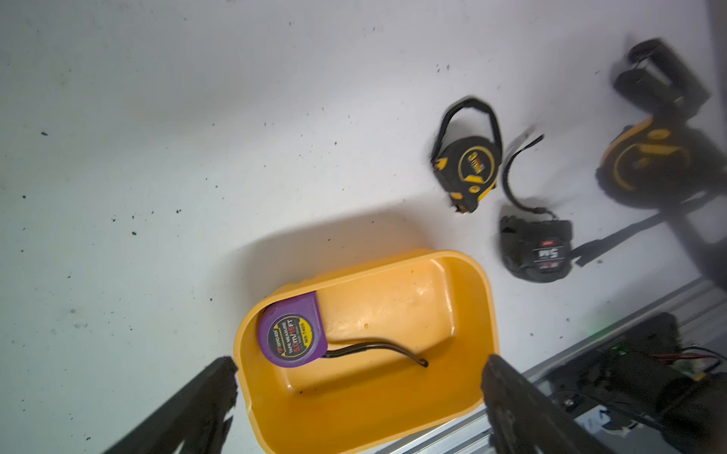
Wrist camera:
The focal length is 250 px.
How far off is the point at <268, 55> from whoever took this picture? (Unit: centimeters) Return JSON.
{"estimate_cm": 25.6}
Compare the depth of the point at <59, 109> and the point at <641, 295>. Which is farther? Return JSON.
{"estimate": "point at <641, 295>"}
Say the depth of the point at <304, 178>. (Unit: centimeters) Return JSON.
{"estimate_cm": 27.3}
Estimate the distance between the camera and the point at <363, 286>. (Unit: centimeters) Return JSON.
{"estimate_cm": 29.5}
Could you estimate how far the point at <74, 416> is from the camera? (Unit: centimeters) Return JSON.
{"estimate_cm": 26.8}
Depth to the point at <266, 173>, please. (Unit: centimeters) Return JSON.
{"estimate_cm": 26.8}
